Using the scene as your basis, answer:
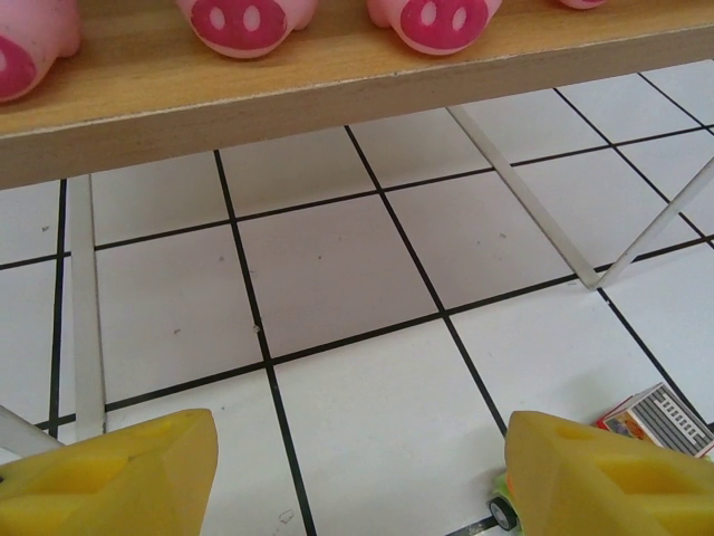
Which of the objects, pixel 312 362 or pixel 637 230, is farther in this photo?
pixel 637 230

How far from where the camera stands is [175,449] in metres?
0.075

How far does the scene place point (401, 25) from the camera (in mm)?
92

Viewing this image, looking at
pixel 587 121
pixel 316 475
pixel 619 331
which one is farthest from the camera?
pixel 587 121

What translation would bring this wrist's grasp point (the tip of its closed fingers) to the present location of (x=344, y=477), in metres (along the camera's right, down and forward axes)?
(-0.006, 0.058, 0.102)

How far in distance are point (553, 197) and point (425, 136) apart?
104 millimetres

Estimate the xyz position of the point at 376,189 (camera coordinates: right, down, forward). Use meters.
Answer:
(0.015, -0.056, 0.303)

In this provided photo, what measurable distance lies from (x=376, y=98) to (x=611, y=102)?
0.382 meters

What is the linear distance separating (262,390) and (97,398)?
0.253ft

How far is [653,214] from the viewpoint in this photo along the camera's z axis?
0.307 meters

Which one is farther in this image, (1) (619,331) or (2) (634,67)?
(1) (619,331)

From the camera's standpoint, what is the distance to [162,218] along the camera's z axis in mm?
275

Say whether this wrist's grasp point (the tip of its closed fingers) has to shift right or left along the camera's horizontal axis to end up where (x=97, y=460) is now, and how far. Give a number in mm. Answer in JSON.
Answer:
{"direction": "left", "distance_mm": 43}

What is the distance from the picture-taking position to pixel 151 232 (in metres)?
0.268

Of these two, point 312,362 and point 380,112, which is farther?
point 312,362

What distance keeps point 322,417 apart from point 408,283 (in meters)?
0.092

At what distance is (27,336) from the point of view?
22.4cm

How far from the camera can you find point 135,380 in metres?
0.215

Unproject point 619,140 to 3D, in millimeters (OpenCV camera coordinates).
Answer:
(215, -106, 355)

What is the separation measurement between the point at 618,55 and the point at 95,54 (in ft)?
0.412

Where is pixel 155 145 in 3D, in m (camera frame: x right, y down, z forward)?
(-0.039, -0.025, 0.087)

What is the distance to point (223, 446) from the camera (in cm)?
20.0

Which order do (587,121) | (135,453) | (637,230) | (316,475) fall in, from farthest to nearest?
(587,121)
(637,230)
(316,475)
(135,453)

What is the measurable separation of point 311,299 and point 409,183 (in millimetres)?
116

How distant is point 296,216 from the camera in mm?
284

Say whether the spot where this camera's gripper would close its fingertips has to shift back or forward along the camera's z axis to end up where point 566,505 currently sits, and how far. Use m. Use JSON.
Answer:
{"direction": "back", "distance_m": 0.025}

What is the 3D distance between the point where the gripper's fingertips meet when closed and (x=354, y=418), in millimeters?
123
